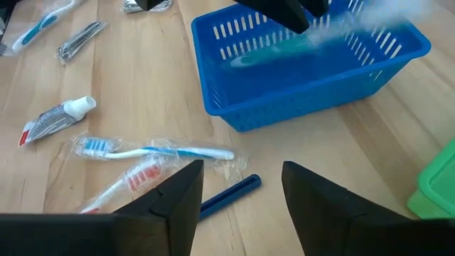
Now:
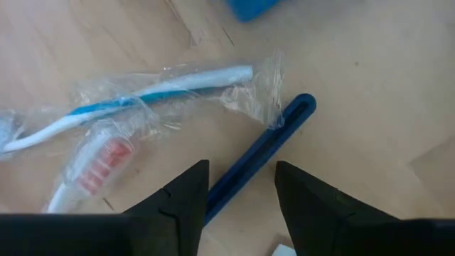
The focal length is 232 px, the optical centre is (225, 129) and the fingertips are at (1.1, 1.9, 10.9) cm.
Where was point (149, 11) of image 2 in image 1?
[199, 116]
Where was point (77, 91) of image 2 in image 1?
[150, 139]
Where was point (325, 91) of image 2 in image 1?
[267, 176]
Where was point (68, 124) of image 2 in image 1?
[139, 153]
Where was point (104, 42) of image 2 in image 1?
[173, 123]
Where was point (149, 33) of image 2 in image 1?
[195, 125]
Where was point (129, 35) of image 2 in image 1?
[185, 123]
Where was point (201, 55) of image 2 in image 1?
[214, 141]
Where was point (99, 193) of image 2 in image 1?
[135, 189]
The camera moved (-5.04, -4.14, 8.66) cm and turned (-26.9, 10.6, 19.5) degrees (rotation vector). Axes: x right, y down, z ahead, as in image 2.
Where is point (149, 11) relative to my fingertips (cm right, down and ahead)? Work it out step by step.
In image 1: (199, 116)
Lens distortion: small
With the camera's turn undone = (199, 116) rotated by (26.9, -10.6, -19.5) degrees = (123, 14)
Shift in x = 123 - 149 = -26 px
Pixels from centre = 123 - 225 = -102 px
Depth = (focal length * move right - pixels from centre * move ahead) / shift = (232 * (-5.04) - (-102) * 8.66) / (-26) = (-1169.28 - (-883.32)) / (-26) = -285.96 / (-26) = 11.0 cm
Right of the camera = (x - centre x) * depth / focal length = (149 - 225) * 11.0 / 232 = -3.6 cm
Down from the camera = (y - centre y) * depth / focal length = (11 - 129) * 11.0 / 232 = -5.6 cm
Offset = (right, down, depth) - fingertips = (-3.6, -5.6, 11.0) - (1.1, 1.9, 10.9) = (-4.7, -7.5, 0.1) cm
Between the fingers? no
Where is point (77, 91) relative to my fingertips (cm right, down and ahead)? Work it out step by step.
In image 1: (150, 139)
Lens distortion: small
With the camera's turn undone = (150, 139) rotated by (26.9, -10.6, -19.5) degrees = (81, 60)
Shift in y = 60 - 91 = -31 px
Pixels from centre = 60 - 129 = -69 px
Depth = (focal length * move down - pixels from centre * move ahead) / shift = (232 * (-4.14) - (-69) * 8.66) / (-31) = (-960.48 - (-597.54)) / (-31) = -362.94 / (-31) = 11.7 cm
Right of the camera = (x - centre x) * depth / focal length = (77 - 225) * 11.7 / 232 = -7.5 cm
Down from the camera = (y - centre y) * depth / focal length = (91 - 129) * 11.7 / 232 = -1.9 cm
Offset = (right, down, depth) - fingertips = (-7.5, -1.9, 11.7) - (1.1, 1.9, 10.9) = (-8.6, -3.8, 0.8) cm
Between the fingers? no
